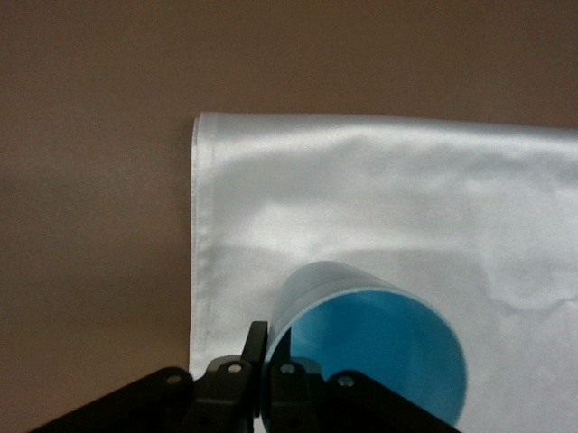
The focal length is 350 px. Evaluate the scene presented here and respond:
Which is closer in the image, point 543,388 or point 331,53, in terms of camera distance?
point 331,53

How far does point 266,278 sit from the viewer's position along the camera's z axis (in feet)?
0.83

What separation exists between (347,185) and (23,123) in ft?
0.75

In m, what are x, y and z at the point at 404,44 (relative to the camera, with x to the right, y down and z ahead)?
(0.082, -0.128, 0.254)

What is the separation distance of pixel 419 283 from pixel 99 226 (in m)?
0.24

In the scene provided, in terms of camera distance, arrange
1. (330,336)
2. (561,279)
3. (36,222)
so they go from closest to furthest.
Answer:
(330,336) → (36,222) → (561,279)

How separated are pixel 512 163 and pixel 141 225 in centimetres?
27.4

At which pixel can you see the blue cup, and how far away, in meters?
(366,353), 0.200 meters

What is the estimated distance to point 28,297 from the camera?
9.76 inches

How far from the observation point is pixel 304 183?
0.798 feet

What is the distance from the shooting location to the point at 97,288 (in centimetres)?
25.1

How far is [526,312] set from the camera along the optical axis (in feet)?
0.89

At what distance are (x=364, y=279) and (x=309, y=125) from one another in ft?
0.35

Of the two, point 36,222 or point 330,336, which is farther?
point 36,222

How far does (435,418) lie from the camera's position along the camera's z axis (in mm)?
94

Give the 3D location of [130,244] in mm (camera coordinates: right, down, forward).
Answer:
(-116, 17, 250)

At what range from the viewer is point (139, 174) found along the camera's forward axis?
0.25 metres

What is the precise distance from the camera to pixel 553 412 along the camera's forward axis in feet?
0.91
